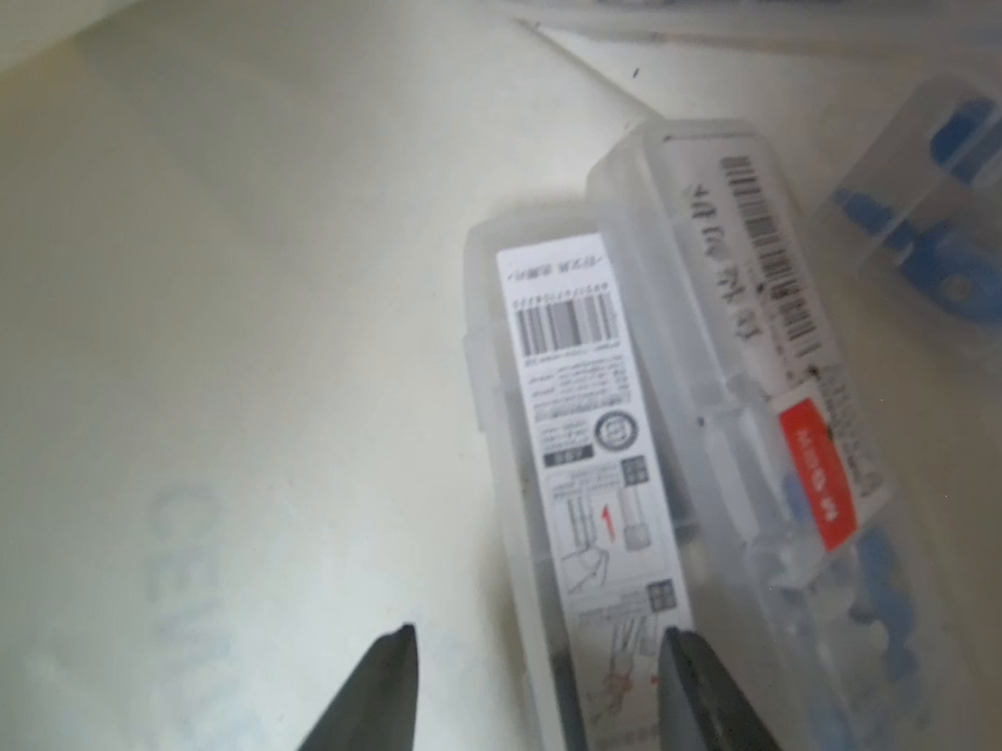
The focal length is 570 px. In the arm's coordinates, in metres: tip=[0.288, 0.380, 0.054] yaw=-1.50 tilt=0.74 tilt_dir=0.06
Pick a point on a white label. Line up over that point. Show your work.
White label: pixel (600, 481)
Going straight down, the gripper lands at: (536, 637)
Error right in the picture ≈ 0.013 m
Error up in the picture ≈ 0.027 m
Picture right, in the arm's axes = (cos(yaw), sin(yaw)) = (cos(-1.50), sin(-1.50)) = (0.071, -0.997)
Picture up, in the arm's axes = (-sin(yaw), cos(yaw)) = (0.997, 0.071)
Move = error right × picture right + error up × picture up = 0.013 × (0.071, -0.997) + 0.027 × (0.997, 0.071) = (0.028, -0.011) m
New position = tip + move = (0.288, 0.380) + (0.028, -0.011) = (0.316, 0.369) m
Distance to move = √(0.028² + (-0.011)²) = 0.030 m
Lined up before the move (within 0.02 m)? 0.030 ≥ 0.02, so no
